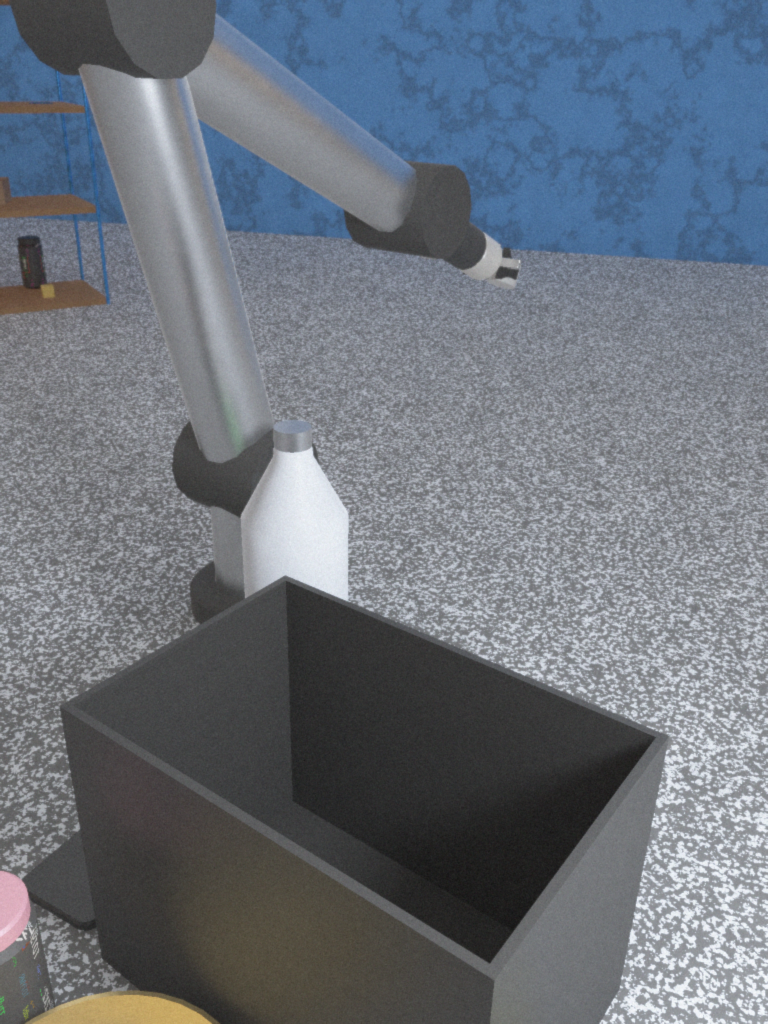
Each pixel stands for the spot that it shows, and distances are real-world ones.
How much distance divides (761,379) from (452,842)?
58.97 inches

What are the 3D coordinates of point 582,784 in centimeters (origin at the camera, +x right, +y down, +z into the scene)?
(12.5, 17.2, 58.2)

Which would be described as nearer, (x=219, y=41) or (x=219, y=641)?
(x=219, y=641)

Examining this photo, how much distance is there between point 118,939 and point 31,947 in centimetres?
7.6

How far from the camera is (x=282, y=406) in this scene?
66.18 inches

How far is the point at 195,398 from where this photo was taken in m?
0.895

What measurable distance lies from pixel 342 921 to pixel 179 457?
616mm

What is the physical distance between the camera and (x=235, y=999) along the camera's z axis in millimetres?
544

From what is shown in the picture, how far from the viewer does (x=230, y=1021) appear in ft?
1.830

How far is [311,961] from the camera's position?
0.476m

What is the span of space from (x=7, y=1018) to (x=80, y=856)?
170 millimetres

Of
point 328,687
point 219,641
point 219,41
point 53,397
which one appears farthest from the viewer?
point 53,397

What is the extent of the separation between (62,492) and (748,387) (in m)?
1.312

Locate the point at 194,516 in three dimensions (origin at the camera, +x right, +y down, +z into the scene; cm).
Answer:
(-26.2, 0.6, 127.2)

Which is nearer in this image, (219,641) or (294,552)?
(219,641)

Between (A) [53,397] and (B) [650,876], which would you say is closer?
(B) [650,876]

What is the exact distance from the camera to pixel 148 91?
72.0 cm

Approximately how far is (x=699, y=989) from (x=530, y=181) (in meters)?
2.812

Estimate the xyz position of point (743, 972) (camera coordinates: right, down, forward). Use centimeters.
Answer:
(25.2, 32.3, 64.7)

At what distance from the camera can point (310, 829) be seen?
0.755 meters

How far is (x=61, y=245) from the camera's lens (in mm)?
3052

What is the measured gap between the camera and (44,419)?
1597 millimetres

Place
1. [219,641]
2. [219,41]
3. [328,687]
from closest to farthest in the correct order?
[219,641] < [328,687] < [219,41]
